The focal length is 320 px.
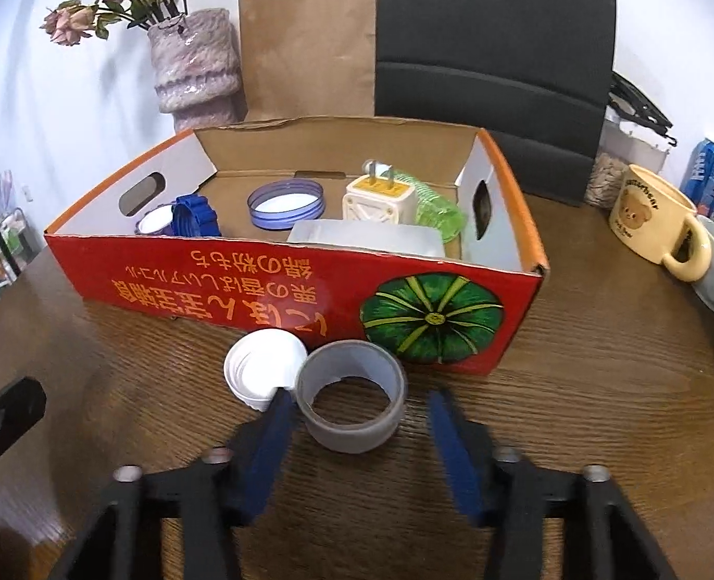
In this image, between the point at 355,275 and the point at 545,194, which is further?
the point at 545,194

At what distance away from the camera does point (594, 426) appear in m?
0.122

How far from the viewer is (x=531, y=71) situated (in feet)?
0.758

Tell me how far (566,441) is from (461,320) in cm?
8.6

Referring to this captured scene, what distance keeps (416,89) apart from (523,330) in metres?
0.263

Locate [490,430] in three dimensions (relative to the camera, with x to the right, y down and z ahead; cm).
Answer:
(6.2, 6.4, 12.8)

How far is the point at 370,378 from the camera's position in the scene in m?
0.150

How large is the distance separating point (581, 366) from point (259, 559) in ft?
0.629

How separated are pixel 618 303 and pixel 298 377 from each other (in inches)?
9.29

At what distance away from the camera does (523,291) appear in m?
0.106

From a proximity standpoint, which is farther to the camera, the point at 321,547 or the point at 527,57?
the point at 527,57

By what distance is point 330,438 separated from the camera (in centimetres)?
11.3

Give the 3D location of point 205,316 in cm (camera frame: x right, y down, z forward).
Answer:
(-8.5, 1.4, 16.6)

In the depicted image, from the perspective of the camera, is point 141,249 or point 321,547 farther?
point 141,249

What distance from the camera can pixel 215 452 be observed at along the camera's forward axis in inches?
2.80

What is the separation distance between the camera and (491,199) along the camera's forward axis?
0.609 feet

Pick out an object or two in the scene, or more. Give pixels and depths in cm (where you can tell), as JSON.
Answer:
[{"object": "white cap", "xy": [263, 367], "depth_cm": 14.0}, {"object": "wooden table", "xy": [576, 399], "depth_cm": 13.5}, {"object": "bear mug", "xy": [653, 221]}, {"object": "red cardboard box", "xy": [283, 288], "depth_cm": 13.3}, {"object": "grey plastic ring", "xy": [351, 395]}]

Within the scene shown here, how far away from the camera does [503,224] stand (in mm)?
152
